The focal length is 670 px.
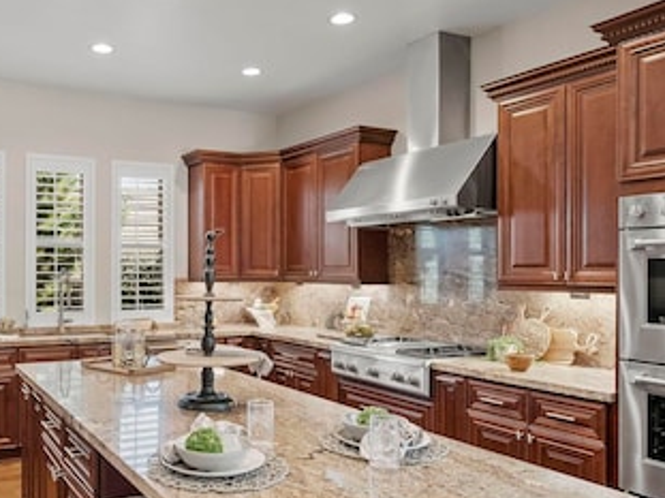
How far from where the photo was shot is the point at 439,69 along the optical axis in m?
4.53

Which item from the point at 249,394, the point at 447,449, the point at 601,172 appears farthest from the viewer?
the point at 601,172

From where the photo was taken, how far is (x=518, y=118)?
4.02m

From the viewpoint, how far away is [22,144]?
5199mm

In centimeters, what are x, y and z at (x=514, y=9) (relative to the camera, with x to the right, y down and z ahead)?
(102, -139, 421)

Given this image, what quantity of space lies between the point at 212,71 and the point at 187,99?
0.91 metres

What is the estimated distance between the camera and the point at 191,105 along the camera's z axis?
242 inches

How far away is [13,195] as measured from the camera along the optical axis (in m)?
5.16

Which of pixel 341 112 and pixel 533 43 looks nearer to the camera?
pixel 533 43

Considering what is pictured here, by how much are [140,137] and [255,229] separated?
133 cm

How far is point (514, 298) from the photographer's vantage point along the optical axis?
4.45 meters

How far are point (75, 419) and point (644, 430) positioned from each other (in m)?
2.24

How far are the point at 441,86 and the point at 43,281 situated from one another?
343cm

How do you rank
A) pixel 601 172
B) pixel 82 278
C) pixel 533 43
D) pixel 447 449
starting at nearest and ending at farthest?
pixel 447 449 < pixel 601 172 < pixel 533 43 < pixel 82 278

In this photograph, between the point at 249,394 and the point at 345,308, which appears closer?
the point at 249,394

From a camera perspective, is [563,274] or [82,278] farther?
[82,278]

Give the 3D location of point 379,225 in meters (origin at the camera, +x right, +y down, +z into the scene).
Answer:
(0.32, -0.17, 5.12)

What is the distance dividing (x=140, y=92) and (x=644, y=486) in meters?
4.55

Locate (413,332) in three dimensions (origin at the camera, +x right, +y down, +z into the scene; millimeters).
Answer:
(561, 612, 5101)

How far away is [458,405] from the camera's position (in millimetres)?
3847

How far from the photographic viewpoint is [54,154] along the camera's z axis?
536cm

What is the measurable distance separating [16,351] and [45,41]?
2.20m

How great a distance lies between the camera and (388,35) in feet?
14.8
